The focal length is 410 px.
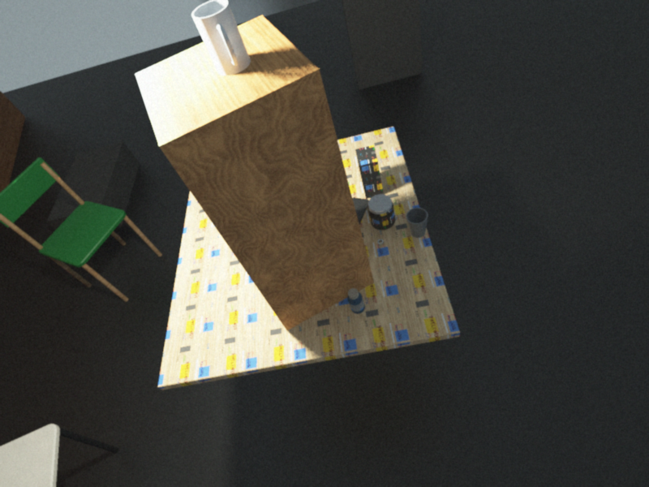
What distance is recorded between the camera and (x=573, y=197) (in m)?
2.444

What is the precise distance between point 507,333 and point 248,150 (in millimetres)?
1768

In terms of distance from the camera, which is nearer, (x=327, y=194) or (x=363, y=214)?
(x=327, y=194)

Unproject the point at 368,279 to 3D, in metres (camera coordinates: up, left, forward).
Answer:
(-0.112, -0.138, 1.282)

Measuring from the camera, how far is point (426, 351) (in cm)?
209.6

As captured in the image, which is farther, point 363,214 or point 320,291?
point 363,214

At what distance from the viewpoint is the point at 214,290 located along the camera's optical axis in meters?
1.436

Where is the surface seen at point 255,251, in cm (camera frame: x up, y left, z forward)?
(-1.8, 16.3, 98.2)

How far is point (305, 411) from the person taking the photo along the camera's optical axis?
6.750ft

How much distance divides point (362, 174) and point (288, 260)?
0.524m

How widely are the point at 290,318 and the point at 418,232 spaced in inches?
19.47

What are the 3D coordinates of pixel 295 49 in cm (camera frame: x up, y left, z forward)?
(37.6, 5.6, 80.2)

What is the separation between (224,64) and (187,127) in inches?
6.16

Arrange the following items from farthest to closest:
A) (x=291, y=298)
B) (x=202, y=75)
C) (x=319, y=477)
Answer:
1. (x=319, y=477)
2. (x=291, y=298)
3. (x=202, y=75)

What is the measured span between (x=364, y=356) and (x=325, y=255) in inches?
47.47

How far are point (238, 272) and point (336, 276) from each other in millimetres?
433

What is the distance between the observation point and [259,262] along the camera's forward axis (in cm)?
101.4

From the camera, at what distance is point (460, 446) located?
5.941ft

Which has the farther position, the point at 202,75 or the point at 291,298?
the point at 291,298

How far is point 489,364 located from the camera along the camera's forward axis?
1990mm

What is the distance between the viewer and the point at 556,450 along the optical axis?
1.723 m

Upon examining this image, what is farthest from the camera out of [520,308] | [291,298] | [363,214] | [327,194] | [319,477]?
[520,308]

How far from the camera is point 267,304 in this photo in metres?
1.351
